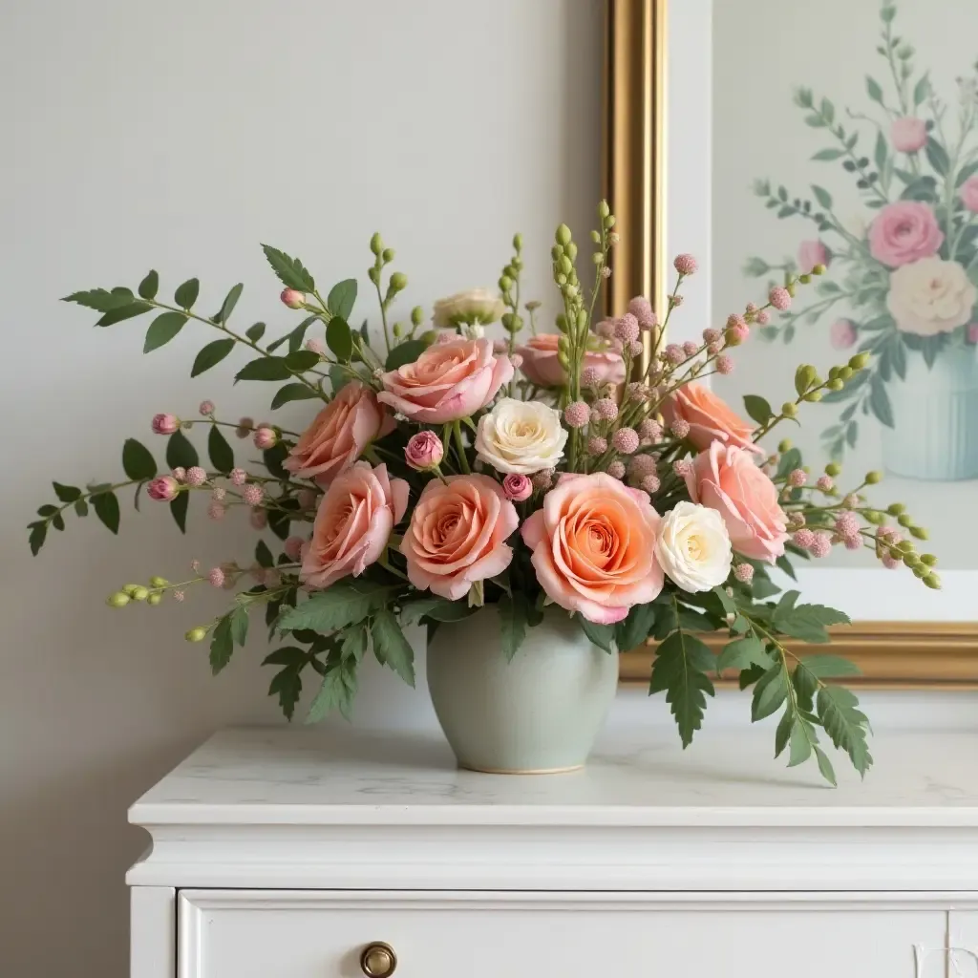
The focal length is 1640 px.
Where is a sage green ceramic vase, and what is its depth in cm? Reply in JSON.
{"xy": [520, 694], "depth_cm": 112.8}
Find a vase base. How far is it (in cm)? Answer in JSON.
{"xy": [521, 770], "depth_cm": 115.1}
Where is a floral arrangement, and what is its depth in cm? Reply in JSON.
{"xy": [508, 490], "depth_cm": 106.1}
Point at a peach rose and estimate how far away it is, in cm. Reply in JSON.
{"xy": [595, 546], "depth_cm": 105.9}
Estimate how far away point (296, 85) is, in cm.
139.5
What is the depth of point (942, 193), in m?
1.381
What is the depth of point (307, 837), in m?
1.069
